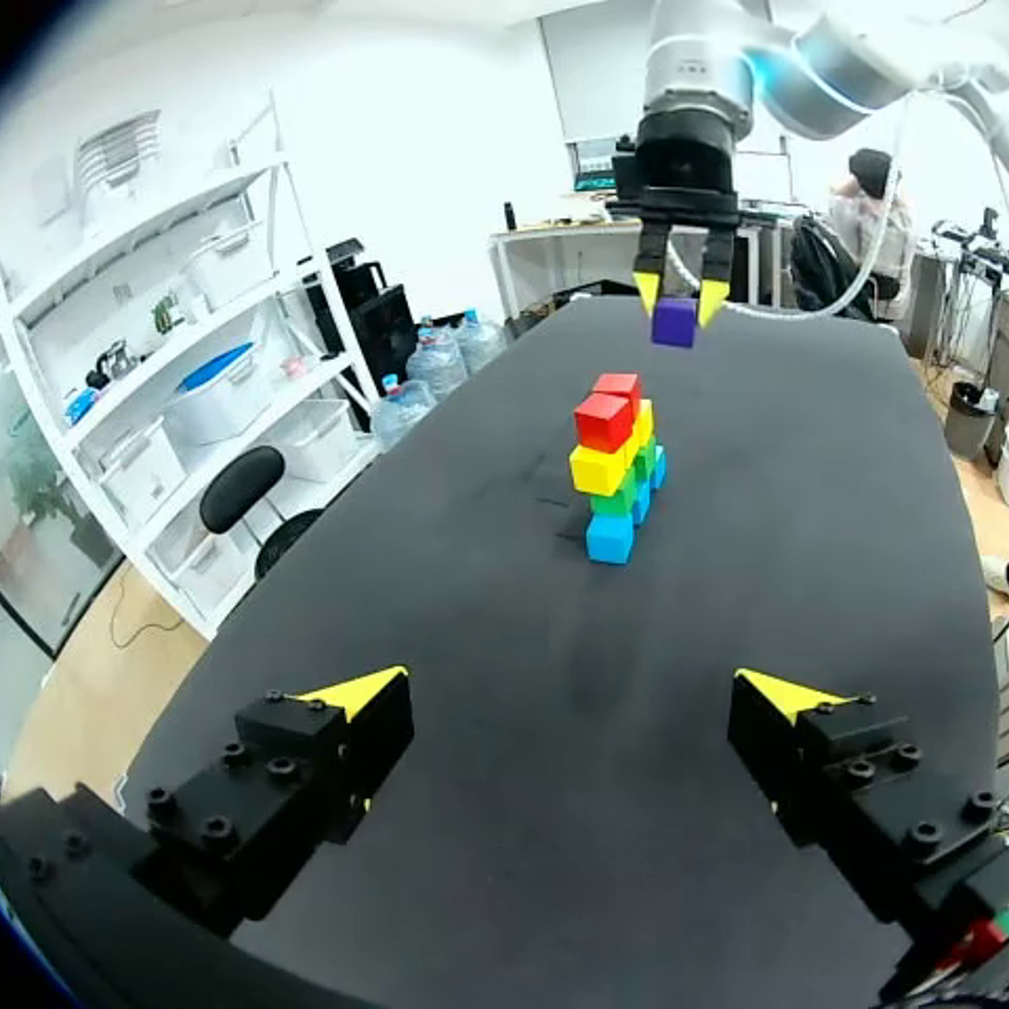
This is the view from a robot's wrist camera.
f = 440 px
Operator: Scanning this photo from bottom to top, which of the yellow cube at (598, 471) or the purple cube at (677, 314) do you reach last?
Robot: the purple cube
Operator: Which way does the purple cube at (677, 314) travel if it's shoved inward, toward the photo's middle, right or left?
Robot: left
